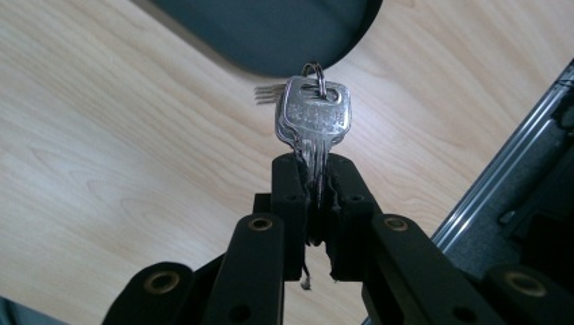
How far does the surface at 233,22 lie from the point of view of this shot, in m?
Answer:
Roughly 0.233 m from the viewpoint.
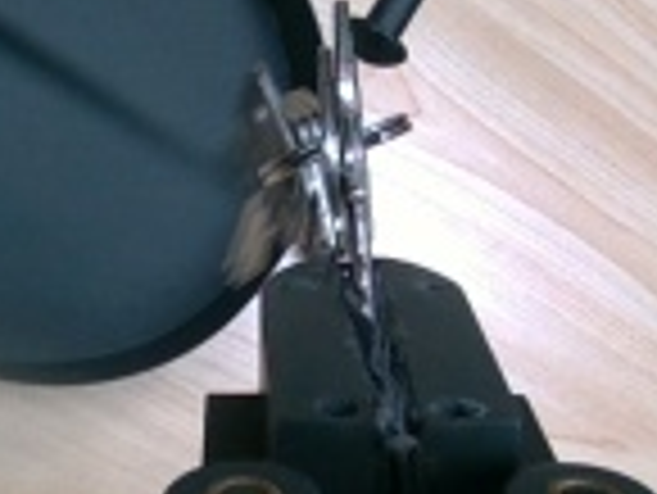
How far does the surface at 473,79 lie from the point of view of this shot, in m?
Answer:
Roughly 0.336 m from the viewpoint.
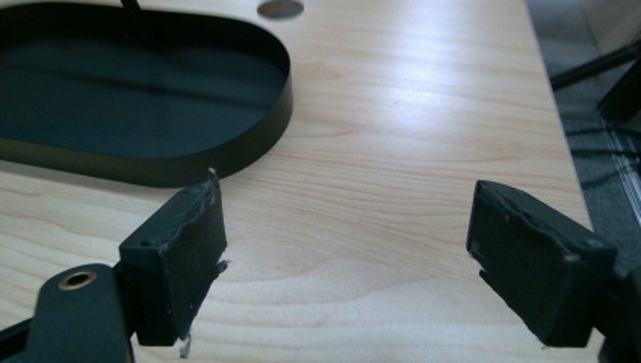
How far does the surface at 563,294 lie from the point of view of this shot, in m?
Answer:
Roughly 0.062 m from the viewpoint.
